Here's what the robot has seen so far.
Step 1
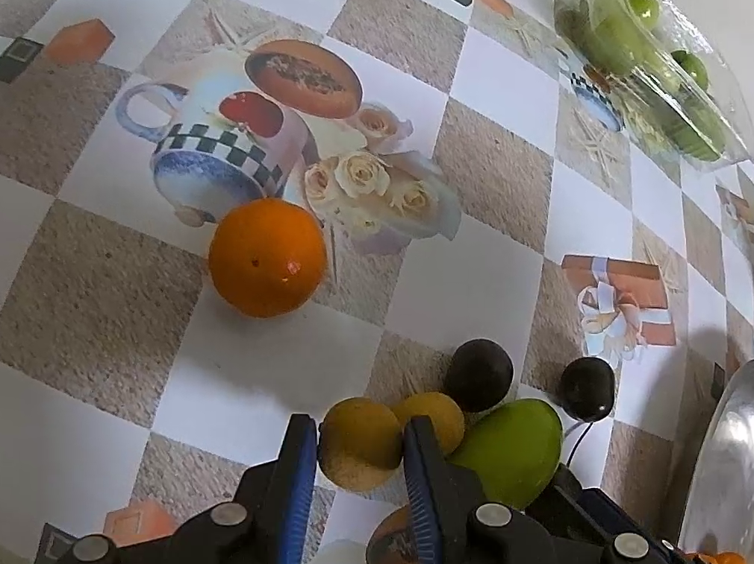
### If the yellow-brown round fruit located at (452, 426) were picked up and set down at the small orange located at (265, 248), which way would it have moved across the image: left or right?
left

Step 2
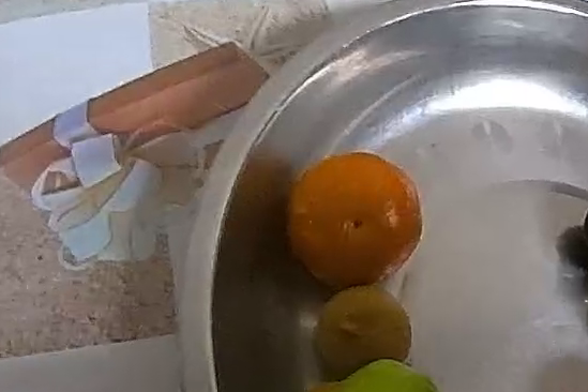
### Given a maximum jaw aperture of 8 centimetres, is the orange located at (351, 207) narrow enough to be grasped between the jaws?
yes

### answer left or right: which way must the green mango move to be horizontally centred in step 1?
left

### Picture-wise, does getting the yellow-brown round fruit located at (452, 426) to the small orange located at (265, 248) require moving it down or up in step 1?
up

